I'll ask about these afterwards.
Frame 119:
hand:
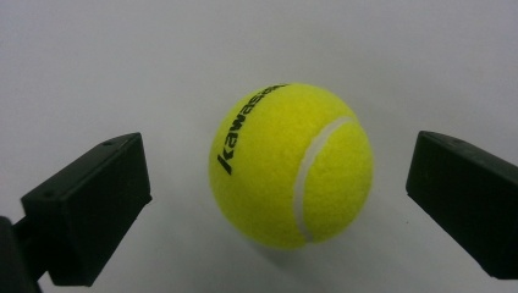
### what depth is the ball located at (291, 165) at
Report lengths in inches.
3.3

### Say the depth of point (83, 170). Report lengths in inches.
2.6

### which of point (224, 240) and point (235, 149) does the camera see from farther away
point (224, 240)

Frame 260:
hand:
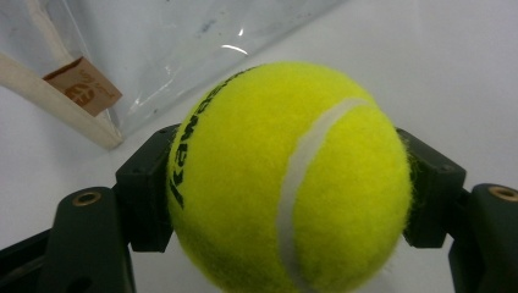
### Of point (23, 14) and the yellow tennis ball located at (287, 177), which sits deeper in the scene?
point (23, 14)

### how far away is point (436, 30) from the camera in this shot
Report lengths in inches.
6.2

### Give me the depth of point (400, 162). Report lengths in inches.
2.6

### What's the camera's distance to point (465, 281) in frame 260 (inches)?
2.5

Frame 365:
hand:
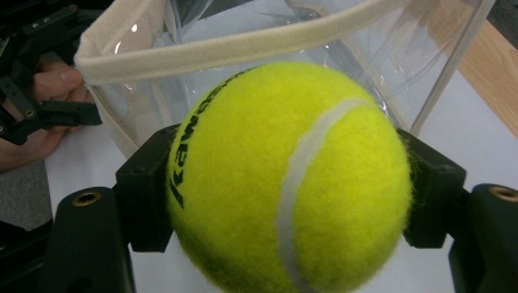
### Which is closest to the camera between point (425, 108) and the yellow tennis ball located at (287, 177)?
yellow tennis ball located at (287, 177)

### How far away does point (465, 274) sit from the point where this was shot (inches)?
2.5

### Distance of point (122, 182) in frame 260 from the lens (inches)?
2.8

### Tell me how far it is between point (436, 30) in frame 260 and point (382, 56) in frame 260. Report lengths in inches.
1.4

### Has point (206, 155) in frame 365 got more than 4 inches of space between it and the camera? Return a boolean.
false

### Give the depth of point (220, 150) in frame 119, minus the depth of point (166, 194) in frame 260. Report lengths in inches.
0.9

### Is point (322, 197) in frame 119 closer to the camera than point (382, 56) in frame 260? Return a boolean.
true

